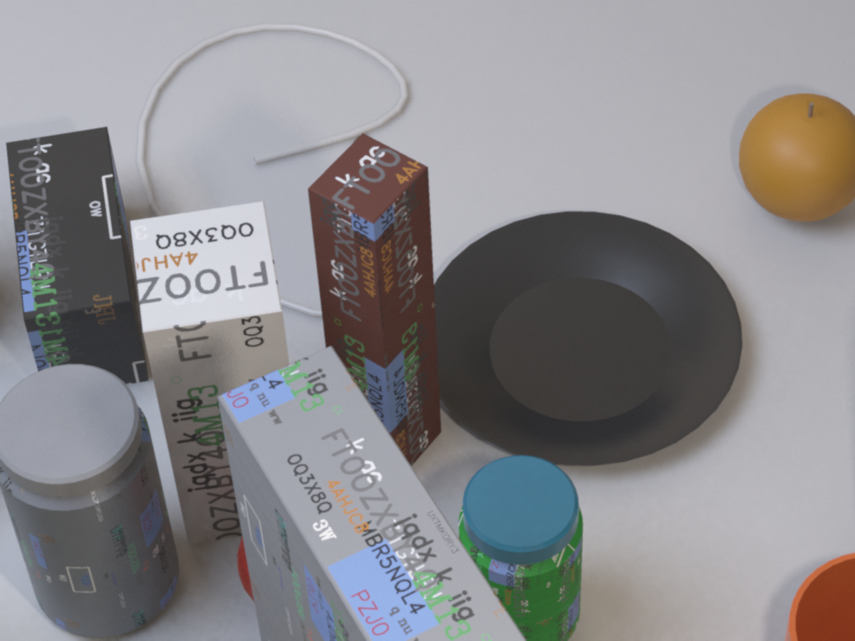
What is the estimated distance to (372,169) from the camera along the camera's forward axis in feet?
3.56

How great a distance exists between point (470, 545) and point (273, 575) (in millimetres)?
175

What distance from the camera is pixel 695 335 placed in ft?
4.21

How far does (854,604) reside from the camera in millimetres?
1137

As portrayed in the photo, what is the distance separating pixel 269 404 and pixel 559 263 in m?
0.44

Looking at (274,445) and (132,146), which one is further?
(132,146)

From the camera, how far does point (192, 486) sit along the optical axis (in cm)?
117.8

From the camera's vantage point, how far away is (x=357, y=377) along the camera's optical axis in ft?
3.87

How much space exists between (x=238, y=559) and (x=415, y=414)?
0.408ft

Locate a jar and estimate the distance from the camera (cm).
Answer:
[527, 542], 108.9 cm

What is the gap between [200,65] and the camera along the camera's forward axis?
1.44m

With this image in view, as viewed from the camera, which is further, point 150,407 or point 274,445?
point 150,407

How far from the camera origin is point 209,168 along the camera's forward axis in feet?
4.55

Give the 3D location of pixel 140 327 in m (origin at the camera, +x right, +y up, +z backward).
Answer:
(-0.163, -0.004, -1.304)

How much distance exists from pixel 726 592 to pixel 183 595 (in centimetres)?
28.3

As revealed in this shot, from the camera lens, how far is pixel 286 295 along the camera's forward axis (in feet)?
4.34

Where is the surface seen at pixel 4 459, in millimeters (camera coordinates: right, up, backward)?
(-200, -66, -1083)

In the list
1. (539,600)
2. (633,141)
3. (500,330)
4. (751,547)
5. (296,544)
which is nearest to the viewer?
(296,544)
